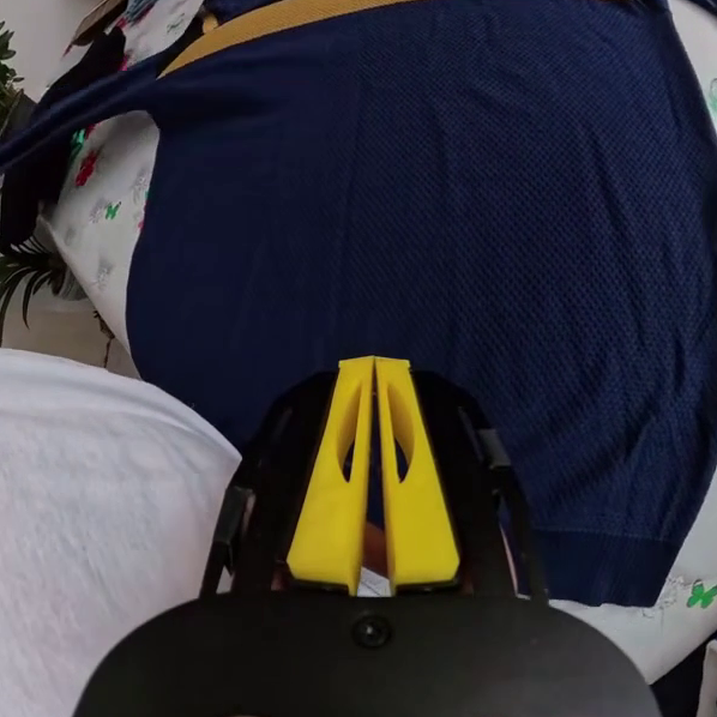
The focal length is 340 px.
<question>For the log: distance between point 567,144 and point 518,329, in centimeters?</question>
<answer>13.8 centimeters or so.</answer>
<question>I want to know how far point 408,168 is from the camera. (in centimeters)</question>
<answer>It's roughly 22.1 centimeters from the lens.</answer>
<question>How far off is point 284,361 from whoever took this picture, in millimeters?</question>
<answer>Roughly 263 millimeters.</answer>
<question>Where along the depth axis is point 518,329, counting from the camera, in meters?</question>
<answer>It's 0.198 meters away.</answer>
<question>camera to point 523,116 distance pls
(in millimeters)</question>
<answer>About 188 millimeters from the camera.</answer>
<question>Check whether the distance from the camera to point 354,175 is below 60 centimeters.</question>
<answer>Yes.</answer>
